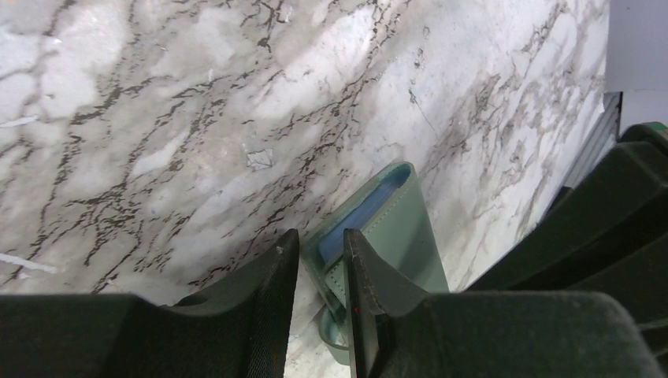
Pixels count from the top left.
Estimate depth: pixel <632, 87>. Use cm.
~49.2 cm
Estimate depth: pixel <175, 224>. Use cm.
~11.6 cm
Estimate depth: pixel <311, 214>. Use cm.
~15.7 cm
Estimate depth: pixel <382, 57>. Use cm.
~16.8 cm
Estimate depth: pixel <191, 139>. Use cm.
~11.4 cm
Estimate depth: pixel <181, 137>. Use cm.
~11.2 cm
